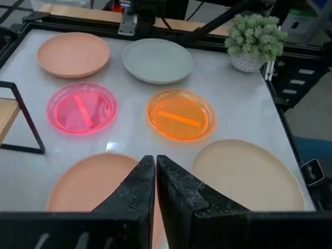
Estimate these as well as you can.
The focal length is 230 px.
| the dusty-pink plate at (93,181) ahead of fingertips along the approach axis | 24.9cm |
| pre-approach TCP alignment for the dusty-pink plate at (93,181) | left: 8.6cm, then down: 17.5cm |
